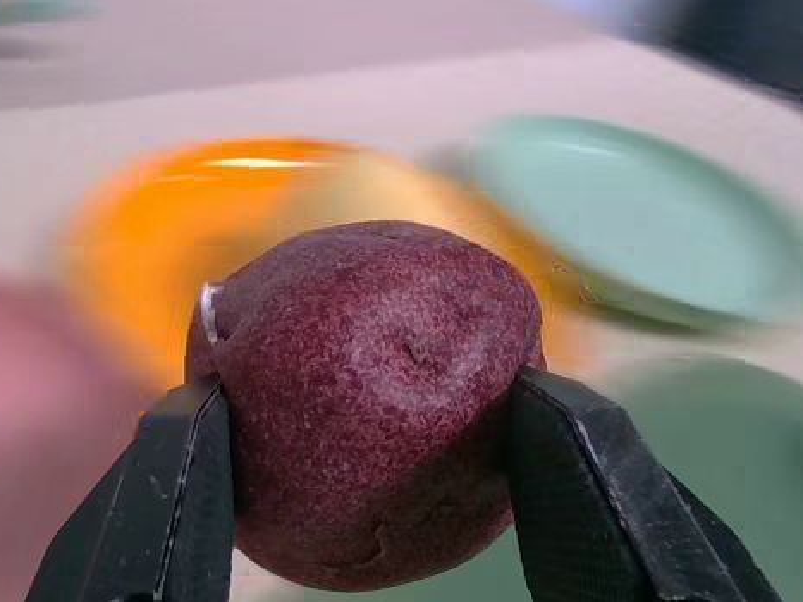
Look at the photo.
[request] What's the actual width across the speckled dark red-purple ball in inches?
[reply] 2 inches
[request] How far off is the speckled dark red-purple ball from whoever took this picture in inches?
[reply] 3 inches
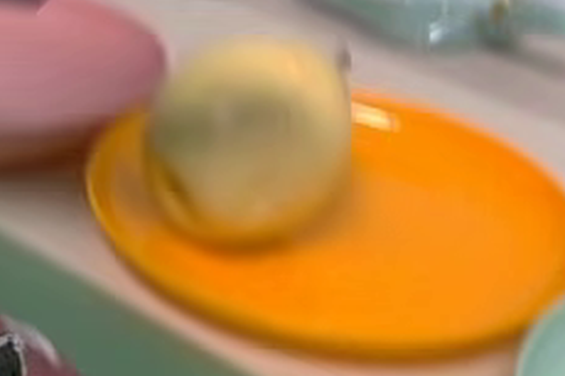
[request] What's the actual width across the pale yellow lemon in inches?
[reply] 3 inches
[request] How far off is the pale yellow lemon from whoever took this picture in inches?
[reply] 13 inches
